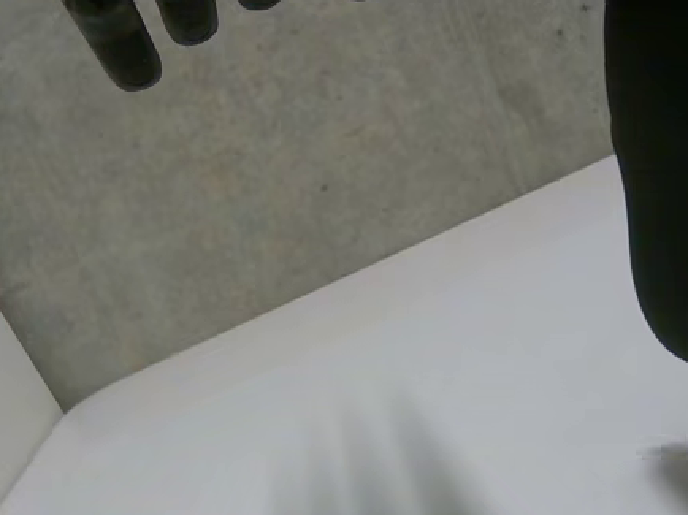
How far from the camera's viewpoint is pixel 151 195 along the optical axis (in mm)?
660

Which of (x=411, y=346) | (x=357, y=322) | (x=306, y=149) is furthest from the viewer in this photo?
(x=306, y=149)

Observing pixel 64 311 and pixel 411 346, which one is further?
pixel 64 311

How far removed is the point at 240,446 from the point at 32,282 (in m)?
0.361

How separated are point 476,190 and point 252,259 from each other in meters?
0.261

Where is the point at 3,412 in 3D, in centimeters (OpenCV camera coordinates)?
(-30.9, 14.2, 59.0)

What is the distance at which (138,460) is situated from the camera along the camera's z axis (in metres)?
0.478

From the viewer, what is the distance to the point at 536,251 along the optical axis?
531mm

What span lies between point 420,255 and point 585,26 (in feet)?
1.048

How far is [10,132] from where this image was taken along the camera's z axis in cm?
63.1

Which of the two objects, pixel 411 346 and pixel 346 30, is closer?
pixel 411 346

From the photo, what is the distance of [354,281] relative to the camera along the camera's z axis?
2.194ft

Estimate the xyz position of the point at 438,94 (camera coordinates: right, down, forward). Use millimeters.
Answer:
(103, -179, 670)

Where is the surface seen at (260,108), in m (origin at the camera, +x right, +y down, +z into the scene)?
(-0.086, -0.156, 0.653)

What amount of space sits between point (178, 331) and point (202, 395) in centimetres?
16.2

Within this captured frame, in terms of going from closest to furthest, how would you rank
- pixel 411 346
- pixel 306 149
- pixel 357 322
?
pixel 411 346
pixel 357 322
pixel 306 149

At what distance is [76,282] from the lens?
26.44 inches

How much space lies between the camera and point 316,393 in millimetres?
457

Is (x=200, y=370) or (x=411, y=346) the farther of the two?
(x=200, y=370)

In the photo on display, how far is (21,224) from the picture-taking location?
2.138ft

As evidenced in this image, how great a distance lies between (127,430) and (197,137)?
294 millimetres

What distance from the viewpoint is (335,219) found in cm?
68.8

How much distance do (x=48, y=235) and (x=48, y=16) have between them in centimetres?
21.7
